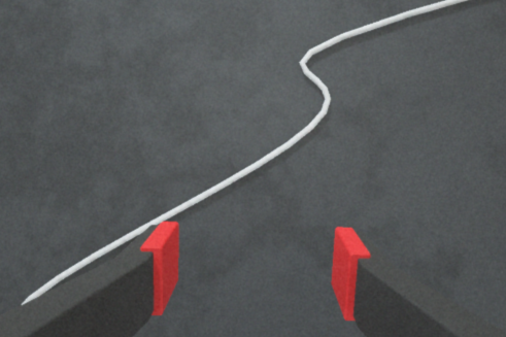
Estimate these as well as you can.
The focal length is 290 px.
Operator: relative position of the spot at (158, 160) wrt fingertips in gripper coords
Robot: Left by 65 millimeters, up by 17 millimeters, forward by 86 millimeters
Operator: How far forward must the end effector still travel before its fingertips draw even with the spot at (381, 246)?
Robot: 67 millimeters
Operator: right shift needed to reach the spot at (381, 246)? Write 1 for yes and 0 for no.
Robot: 1
